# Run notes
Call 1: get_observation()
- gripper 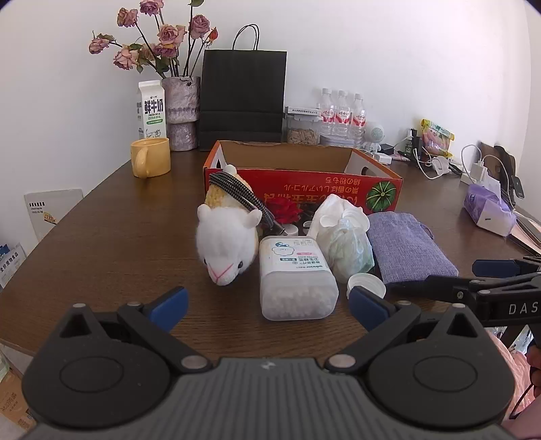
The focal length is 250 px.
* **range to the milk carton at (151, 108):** 610 mm
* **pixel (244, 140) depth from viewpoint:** 748 mm
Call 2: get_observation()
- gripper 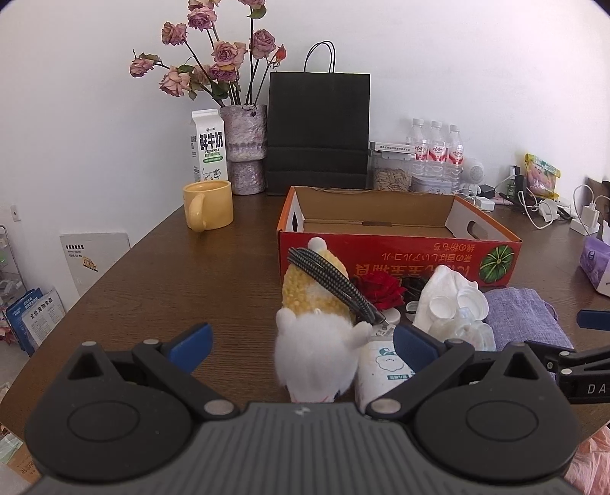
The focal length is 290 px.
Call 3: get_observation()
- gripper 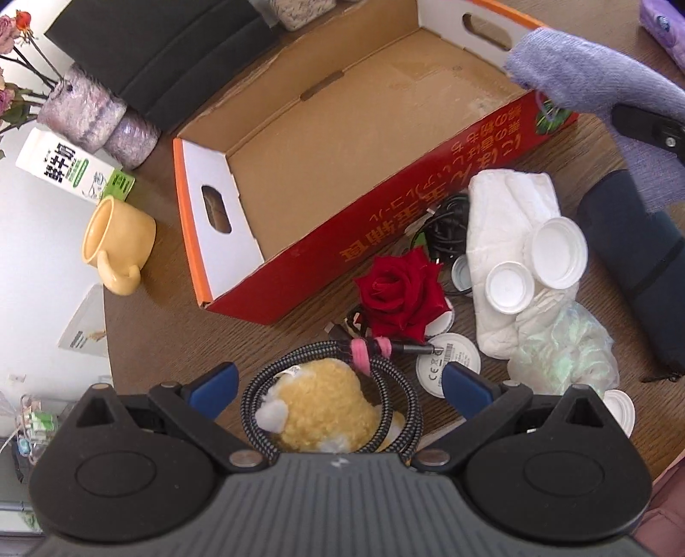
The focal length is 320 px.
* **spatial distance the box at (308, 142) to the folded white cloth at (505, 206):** 207 mm
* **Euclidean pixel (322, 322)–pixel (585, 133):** 271 mm
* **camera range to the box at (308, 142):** 298 mm
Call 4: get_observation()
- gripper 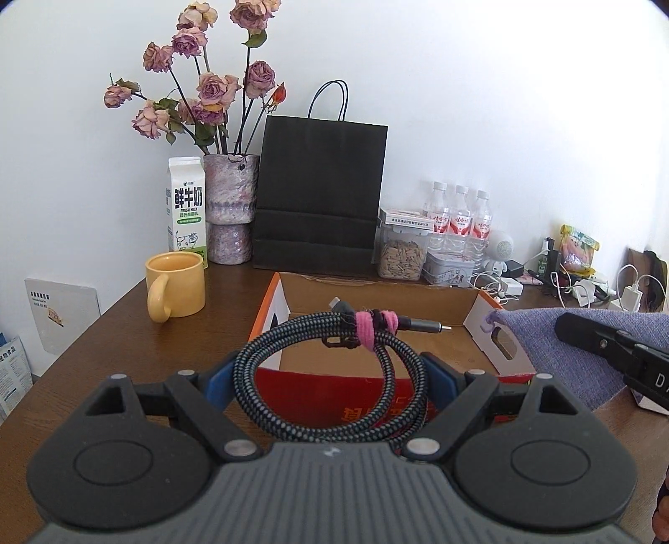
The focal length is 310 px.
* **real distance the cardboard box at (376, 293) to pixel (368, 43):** 607 mm
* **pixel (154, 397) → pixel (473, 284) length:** 727 mm
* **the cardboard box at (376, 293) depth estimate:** 465 mm
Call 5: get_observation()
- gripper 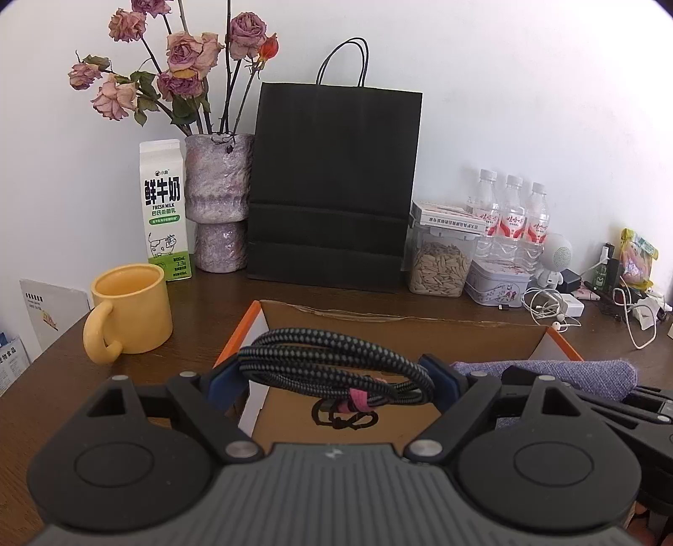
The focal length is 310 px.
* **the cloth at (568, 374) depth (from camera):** 131 mm
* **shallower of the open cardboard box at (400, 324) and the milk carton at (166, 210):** the open cardboard box
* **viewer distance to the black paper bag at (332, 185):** 465 mm
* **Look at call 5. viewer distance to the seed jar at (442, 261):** 492 mm
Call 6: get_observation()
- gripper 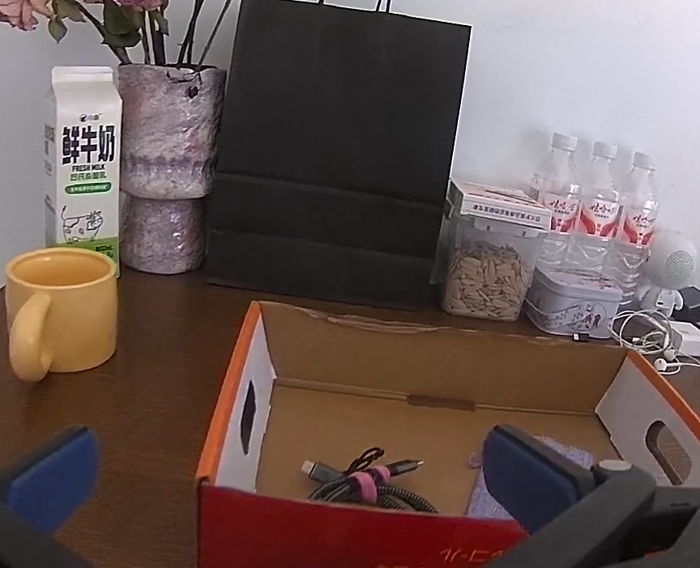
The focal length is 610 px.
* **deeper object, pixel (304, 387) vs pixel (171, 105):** pixel (171, 105)
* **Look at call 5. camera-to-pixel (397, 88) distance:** 491 mm
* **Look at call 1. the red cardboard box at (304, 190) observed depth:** 377 mm
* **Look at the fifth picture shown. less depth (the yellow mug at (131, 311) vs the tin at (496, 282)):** the yellow mug
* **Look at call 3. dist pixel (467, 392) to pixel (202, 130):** 348 mm
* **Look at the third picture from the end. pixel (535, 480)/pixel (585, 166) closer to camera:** pixel (535, 480)
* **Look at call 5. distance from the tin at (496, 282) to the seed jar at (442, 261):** 107 mm
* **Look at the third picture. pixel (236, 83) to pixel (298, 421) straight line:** 506 mm
